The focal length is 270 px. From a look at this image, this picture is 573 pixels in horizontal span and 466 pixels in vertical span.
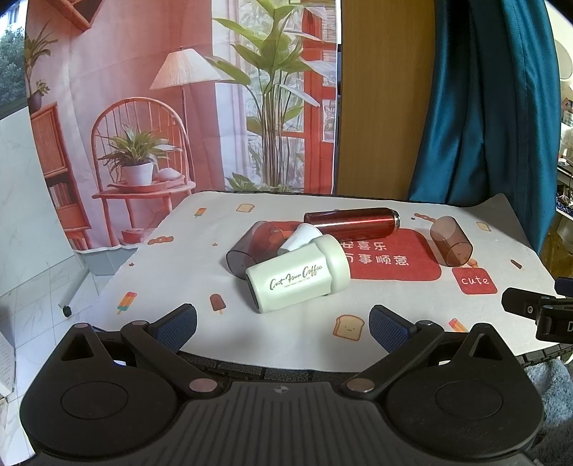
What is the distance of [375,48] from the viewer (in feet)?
1.891

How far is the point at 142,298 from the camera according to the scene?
404 mm

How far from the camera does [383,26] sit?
0.520 metres

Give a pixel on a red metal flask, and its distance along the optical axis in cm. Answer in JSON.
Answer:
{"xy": [353, 223], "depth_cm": 50.9}

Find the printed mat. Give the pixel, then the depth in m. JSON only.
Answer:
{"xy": [201, 265], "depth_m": 0.477}

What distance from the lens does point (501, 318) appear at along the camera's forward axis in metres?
0.336

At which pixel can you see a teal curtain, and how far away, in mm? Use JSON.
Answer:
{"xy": [483, 107], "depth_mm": 445}

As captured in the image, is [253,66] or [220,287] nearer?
[220,287]

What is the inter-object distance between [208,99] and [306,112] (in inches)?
12.51

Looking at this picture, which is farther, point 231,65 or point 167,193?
point 167,193

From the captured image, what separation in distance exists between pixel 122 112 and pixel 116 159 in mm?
183

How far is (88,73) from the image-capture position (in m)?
0.611

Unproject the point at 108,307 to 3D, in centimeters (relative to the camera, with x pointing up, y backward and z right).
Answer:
(-11.0, -38.1, -30.1)

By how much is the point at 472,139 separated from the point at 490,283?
0.361 meters

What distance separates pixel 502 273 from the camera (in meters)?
0.426

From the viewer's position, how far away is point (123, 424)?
1.54 inches

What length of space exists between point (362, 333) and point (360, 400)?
1.069 feet

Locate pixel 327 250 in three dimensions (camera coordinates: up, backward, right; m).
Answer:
(-0.009, -0.370, 0.062)

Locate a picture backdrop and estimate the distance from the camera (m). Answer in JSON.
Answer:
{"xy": [178, 107], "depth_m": 0.746}

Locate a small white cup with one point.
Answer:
(299, 238)

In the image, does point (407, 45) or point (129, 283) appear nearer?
point (129, 283)

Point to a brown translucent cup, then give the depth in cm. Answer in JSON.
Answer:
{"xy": [451, 246], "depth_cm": 44.5}

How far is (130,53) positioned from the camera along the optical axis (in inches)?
23.85
